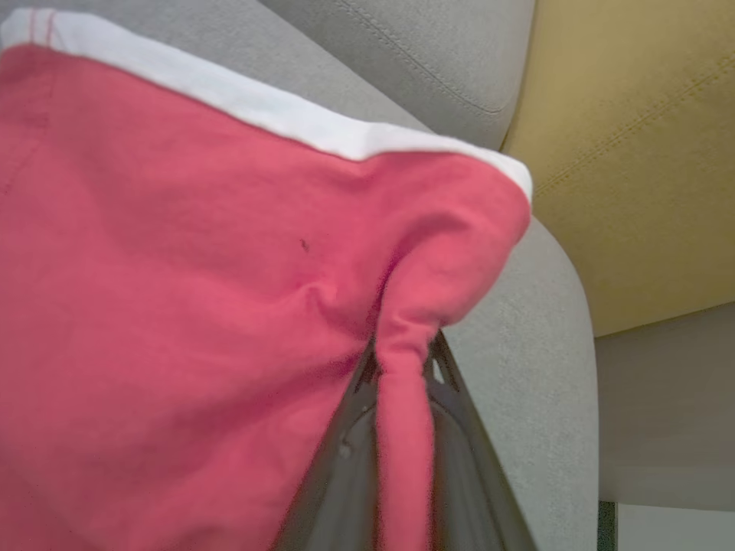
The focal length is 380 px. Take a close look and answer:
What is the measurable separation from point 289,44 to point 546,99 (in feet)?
1.010

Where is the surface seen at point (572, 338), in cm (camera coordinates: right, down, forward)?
(16.8, 5.1, 29.3)

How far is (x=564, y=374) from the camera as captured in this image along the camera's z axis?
264 mm

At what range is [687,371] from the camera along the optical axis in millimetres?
425

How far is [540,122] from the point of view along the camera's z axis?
415 mm

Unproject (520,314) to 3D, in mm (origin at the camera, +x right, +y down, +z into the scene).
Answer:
(110, 28, 262)

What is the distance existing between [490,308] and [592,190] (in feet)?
0.663

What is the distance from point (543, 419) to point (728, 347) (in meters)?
0.357

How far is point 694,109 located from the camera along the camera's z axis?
0.903 feet

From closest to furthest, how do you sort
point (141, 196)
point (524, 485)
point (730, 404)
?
1. point (141, 196)
2. point (524, 485)
3. point (730, 404)

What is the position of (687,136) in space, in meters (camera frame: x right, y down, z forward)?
(0.256, -0.113, 0.285)

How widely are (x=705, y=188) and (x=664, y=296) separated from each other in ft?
0.495

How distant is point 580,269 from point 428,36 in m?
0.294

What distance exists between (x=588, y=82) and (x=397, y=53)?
0.195 m

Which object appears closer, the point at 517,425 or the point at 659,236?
the point at 517,425

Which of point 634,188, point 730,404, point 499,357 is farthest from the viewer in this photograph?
point 730,404

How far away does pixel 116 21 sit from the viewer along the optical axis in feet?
0.630

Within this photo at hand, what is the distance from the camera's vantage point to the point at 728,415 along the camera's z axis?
1.204ft

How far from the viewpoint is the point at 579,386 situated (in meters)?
0.273

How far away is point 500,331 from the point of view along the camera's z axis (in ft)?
0.781

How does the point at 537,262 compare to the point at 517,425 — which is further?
the point at 537,262

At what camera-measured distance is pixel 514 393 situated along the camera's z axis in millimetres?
221

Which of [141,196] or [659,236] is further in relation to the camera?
[659,236]
